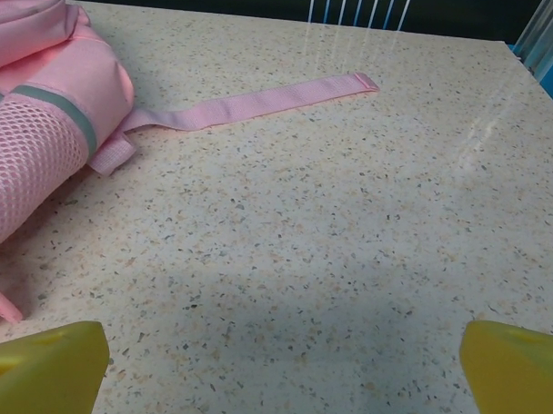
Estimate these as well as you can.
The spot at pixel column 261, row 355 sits 16.6 cm from the camera.
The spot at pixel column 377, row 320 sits 18.3 cm from the camera.
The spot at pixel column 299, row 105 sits 29.6 cm from the camera.
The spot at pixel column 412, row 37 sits 40.3 cm from the camera.
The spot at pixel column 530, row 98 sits 34.3 cm from the camera.
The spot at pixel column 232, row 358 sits 16.4 cm from the camera.
